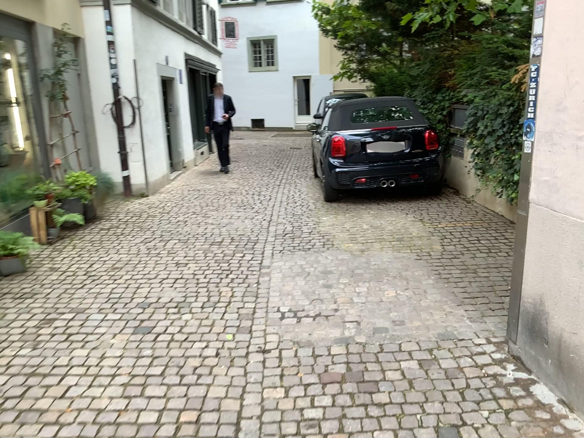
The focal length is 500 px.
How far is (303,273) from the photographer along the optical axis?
4.23 metres

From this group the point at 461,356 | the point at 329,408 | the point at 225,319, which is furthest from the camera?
the point at 225,319

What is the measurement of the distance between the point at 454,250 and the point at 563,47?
267 cm

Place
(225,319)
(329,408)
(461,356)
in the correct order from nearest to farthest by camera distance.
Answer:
1. (329,408)
2. (461,356)
3. (225,319)

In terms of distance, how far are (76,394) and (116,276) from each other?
180 cm

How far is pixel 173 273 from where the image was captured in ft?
14.2

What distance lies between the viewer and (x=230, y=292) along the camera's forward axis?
3.89m

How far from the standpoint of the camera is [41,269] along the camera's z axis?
444 cm

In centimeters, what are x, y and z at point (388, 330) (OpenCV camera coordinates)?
(61, 70, 315)

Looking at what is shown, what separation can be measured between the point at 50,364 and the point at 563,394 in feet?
8.81

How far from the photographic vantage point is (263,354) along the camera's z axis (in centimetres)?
295

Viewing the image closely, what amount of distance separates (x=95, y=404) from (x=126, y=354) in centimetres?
51

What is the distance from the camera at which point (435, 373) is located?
2.65 meters

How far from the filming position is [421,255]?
15.0 feet

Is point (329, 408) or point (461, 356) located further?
point (461, 356)

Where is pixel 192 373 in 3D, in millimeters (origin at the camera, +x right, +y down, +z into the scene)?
(-549, 850, 2762)

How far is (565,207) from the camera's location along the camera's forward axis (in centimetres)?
224

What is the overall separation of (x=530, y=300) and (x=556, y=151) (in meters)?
0.78

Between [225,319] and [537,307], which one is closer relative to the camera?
[537,307]

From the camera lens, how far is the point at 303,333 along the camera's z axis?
3.18m

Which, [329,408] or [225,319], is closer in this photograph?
[329,408]

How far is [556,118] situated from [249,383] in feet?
6.53

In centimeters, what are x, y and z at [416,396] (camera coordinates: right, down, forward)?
(61, 87, 246)
